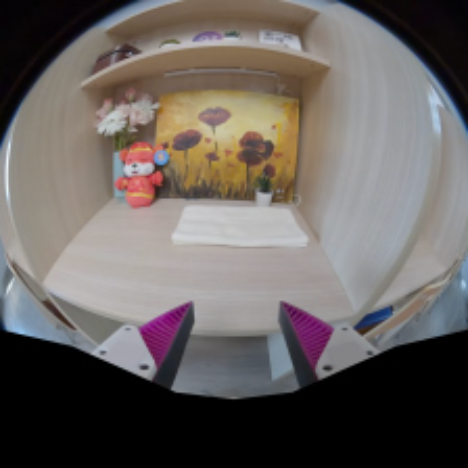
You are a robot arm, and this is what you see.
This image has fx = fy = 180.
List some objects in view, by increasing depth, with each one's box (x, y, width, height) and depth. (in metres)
1. pink and white flower: [115, 102, 17, 17], 0.405 m
2. pink and white flower: [130, 104, 20, 28], 0.438 m
3. white folded towel: [171, 205, 138, 42], 0.471 m
4. light blue vase: [113, 150, 12, 46], 0.509 m
5. red plush toy: [115, 142, 50, 67], 0.522 m
6. blue object: [155, 150, 14, 15], 0.534 m
7. yellow flower painting: [157, 90, 142, 113], 0.545 m
8. small potted plant: [253, 165, 23, 42], 0.570 m
9. small green plant: [253, 173, 19, 19], 0.571 m

